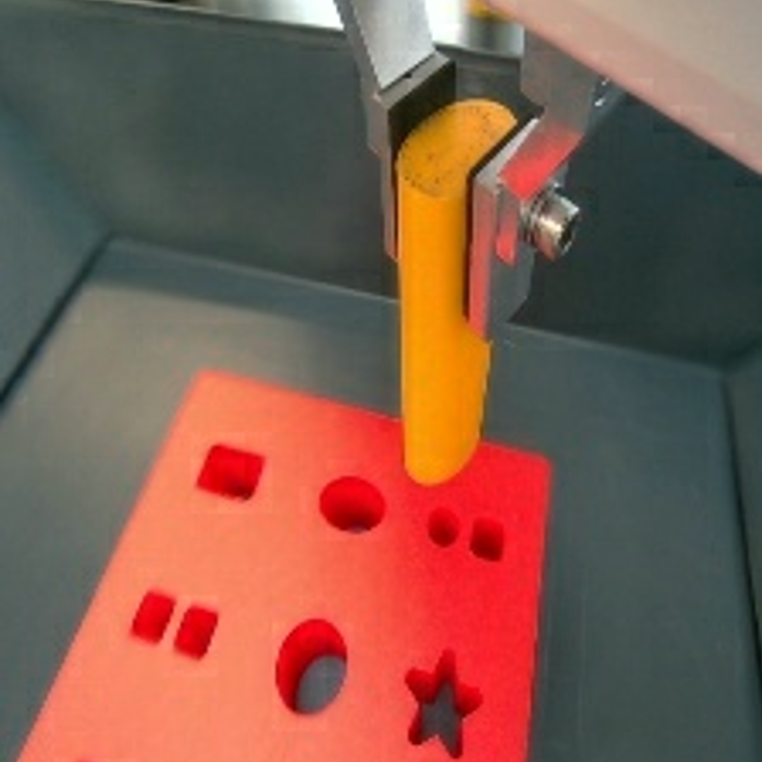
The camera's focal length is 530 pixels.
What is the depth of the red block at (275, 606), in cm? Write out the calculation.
Physical span ≈ 22.9 cm
Edges: (97, 592), (535, 628)
Span in the image = √((535 − 97)² + (628 − 592)²) = 439 px
Distance from the camera = focal length × physical span ÷ span in the image = 530 × 22.9 ÷ 439 = 27.6 cm
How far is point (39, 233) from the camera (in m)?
0.429
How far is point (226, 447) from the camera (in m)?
0.320
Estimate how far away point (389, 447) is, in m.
0.320
